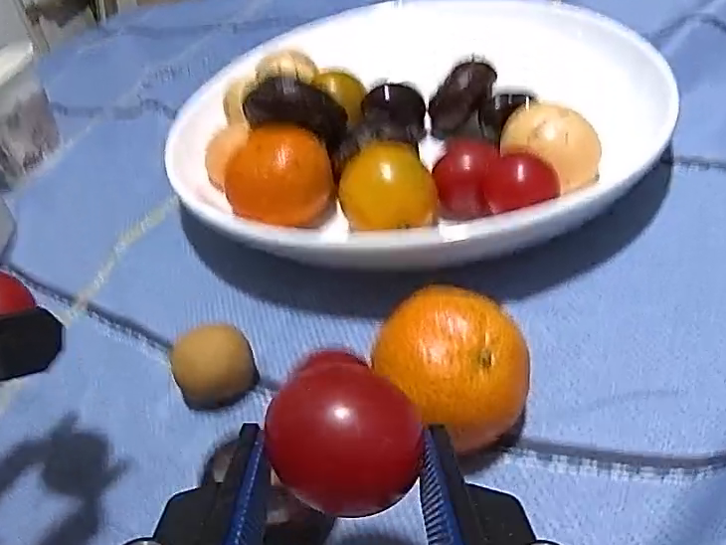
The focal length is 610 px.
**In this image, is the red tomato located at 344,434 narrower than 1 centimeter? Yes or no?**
No

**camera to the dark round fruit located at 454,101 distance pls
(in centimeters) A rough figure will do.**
Approximately 28 centimeters.

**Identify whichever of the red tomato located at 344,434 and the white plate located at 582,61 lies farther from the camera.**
That would be the white plate.

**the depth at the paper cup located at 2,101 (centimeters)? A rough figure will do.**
Somewhere near 35 centimeters.

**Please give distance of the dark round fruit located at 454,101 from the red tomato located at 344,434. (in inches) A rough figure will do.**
About 8 inches apart.

